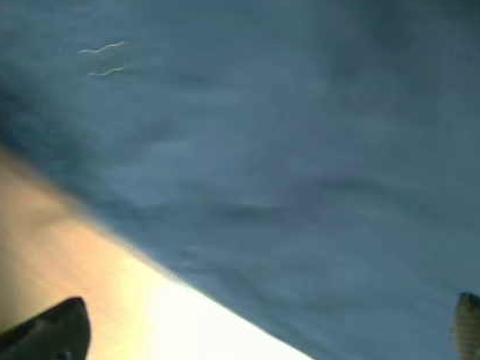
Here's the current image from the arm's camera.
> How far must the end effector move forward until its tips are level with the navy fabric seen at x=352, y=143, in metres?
Approx. 0.138 metres
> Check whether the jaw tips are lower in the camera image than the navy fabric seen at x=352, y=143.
Yes
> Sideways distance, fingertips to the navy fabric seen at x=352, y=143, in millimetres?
48 millimetres to the right
